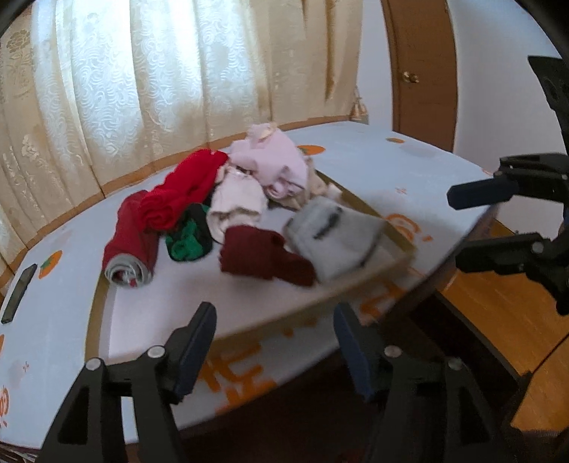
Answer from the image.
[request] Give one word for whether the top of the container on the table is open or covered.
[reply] Open
[request] How far does the camera sit from the grey garment at 333,239? In centimetres, please. Leave out the unit.
[reply] 20.3
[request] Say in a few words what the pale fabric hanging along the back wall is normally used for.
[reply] covering a window
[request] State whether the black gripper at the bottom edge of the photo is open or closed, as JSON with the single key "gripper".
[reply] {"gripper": "open"}
[request] How far back from the lens is the dark red garment at 262,258? In centimetres, please. Leave out the unit.
[reply] 18.9
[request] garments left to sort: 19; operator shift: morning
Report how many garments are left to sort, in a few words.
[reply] 19 garments
[request] How much distance separates the camera from the surface at 350,340? In centimetres, please. Leave out the unit.
[reply] 8.6
[request] So how much further back is the surface at 421,117 than the surface at 231,270, then? In centimetres, please. Leave out the unit.
[reply] 77.8
